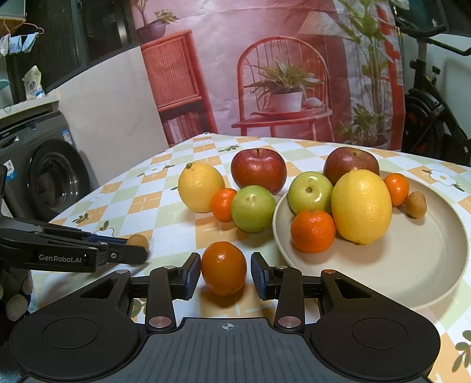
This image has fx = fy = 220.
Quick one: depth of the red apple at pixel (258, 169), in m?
From the viewpoint of this photo, the red apple at pixel (258, 169) is 0.242m away.
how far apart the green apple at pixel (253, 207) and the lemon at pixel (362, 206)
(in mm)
As the crow flies, the green apple at pixel (253, 207) to the lemon at pixel (362, 206) is 94mm.
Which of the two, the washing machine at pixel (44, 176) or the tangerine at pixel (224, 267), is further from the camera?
Measured from the camera, the farther of the washing machine at pixel (44, 176) and the tangerine at pixel (224, 267) is the washing machine.
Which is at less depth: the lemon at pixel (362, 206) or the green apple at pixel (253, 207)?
From the camera's viewpoint, the closer of the lemon at pixel (362, 206) and the green apple at pixel (253, 207) is the lemon.
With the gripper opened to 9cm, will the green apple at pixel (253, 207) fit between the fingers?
Yes
